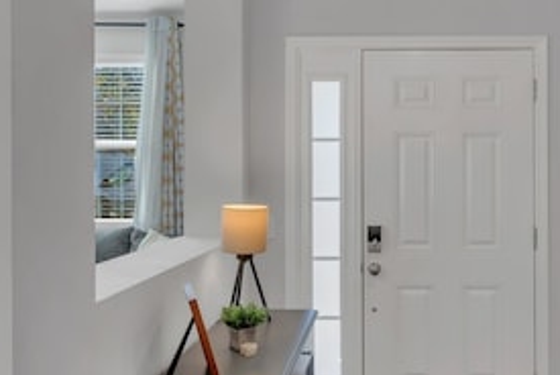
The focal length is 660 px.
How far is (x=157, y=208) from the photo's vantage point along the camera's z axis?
195 inches

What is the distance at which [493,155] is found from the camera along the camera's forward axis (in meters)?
3.39

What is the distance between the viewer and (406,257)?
344 cm

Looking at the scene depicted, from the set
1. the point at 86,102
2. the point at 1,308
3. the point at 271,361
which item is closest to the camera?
the point at 1,308

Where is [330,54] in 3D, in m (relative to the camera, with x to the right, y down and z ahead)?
(0.28, -0.70, 3.47)

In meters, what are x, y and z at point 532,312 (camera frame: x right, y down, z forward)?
(1.32, 0.65, 3.35)

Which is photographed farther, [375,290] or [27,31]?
[375,290]

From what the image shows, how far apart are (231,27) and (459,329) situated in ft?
6.35

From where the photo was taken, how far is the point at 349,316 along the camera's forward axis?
3.47 meters

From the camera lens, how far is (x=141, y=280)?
6.79ft

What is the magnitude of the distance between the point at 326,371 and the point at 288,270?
0.58m

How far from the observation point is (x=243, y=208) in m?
2.74

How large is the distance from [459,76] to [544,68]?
44 centimetres

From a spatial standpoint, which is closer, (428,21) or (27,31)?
(27,31)

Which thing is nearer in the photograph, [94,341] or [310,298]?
[94,341]

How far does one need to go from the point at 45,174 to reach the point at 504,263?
103 inches

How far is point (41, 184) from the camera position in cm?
138

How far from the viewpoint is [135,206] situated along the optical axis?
199 inches

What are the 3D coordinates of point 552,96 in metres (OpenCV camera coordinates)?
(1.42, -0.47, 3.33)

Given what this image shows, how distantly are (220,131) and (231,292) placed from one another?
795mm

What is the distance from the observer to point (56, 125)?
1.45 m

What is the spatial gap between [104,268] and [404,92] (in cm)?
180

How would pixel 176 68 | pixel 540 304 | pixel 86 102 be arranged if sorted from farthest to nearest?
pixel 176 68 → pixel 540 304 → pixel 86 102
